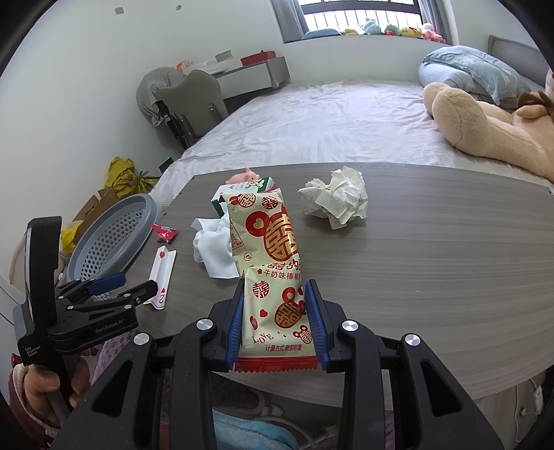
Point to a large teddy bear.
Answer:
(485, 128)

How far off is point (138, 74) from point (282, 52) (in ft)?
3.932

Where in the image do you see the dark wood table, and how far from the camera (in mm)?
(433,270), 158 mm

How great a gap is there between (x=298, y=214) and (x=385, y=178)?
13.3cm

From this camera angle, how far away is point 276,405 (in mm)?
522

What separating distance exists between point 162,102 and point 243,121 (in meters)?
0.816

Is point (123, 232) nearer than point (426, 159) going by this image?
No

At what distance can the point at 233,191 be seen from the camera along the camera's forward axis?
0.908ft

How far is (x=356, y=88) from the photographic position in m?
1.002

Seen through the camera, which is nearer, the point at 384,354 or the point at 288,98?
the point at 384,354

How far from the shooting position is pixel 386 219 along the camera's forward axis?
0.214 meters

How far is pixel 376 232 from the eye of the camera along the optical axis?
0.208 meters

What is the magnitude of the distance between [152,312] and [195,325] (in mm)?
190

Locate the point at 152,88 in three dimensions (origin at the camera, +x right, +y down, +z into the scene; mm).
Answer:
(-884, -1019, 1052)

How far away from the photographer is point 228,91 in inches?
49.80

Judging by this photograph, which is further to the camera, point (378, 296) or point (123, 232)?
point (123, 232)

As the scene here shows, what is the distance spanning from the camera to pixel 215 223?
249 mm

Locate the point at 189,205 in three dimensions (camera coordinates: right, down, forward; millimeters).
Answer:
(-150, -45, 341)

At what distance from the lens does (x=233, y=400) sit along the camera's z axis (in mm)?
471
